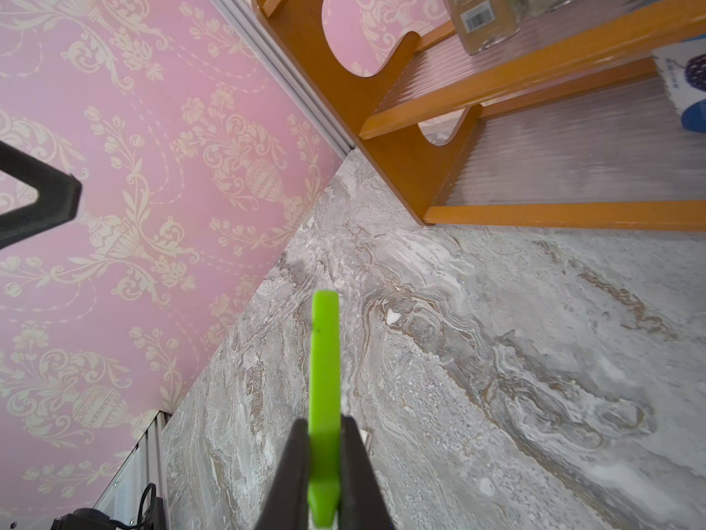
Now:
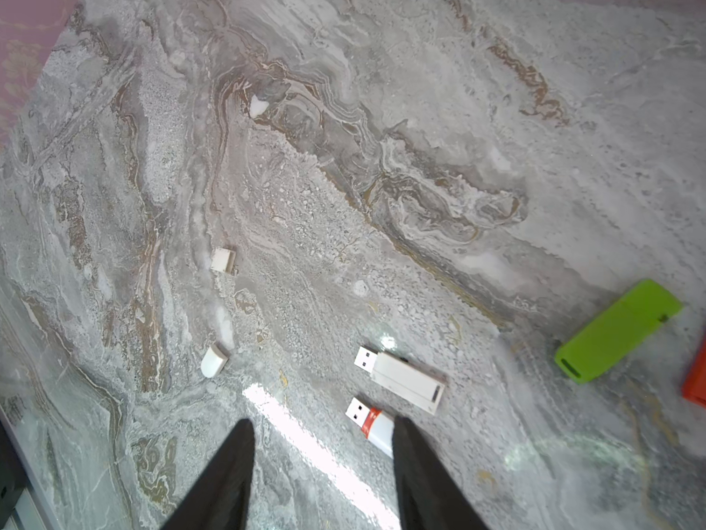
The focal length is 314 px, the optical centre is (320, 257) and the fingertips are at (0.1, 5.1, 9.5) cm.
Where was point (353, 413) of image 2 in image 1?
out of view
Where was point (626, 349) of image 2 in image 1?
out of view
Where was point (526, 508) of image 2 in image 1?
out of view
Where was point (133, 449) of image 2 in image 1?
out of view
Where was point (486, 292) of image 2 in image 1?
[629, 513]
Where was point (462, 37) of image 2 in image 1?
[553, 267]
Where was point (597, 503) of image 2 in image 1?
out of view
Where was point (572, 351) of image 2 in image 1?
out of view
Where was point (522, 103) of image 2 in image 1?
[622, 318]
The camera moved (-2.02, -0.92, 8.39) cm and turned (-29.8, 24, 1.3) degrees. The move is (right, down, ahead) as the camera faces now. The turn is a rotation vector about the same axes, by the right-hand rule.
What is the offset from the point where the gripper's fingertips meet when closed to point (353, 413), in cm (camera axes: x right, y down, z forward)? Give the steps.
Same point in image 1: out of view, so can't triangulate
Depth by eye ≈ 19.7 cm
Right of the camera ≈ 2.1 cm
Down from the camera ≈ 9.1 cm
From the fingertips = (right, down, depth) − fingertips = (2.1, 9.1, 19.7) − (0.1, 5.1, 9.5) = (2.0, 4.0, 10.2) cm
If I closed now, would that point be between the fingertips? no
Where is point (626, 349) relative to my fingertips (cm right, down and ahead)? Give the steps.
Same point in image 1: out of view, so can't triangulate
Depth by eye ≈ 15.2 cm
Right of the camera ≈ 14.8 cm
Down from the camera ≈ 4.2 cm
From the fingertips = (right, down, depth) − fingertips = (14.8, 4.2, 15.2) − (0.1, 5.1, 9.5) = (14.7, -0.9, 5.7) cm
If I closed now, would that point be between the fingertips? no
